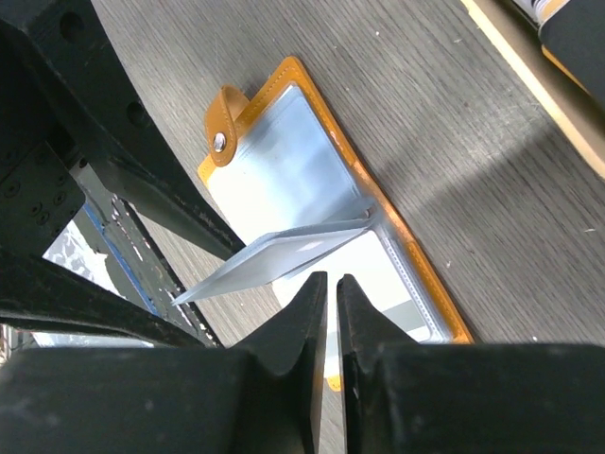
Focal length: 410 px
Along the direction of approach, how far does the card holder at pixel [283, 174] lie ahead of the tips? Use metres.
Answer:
0.071m from the fingertips.
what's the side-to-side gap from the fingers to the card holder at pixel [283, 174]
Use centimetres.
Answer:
About 2.4cm to the left.
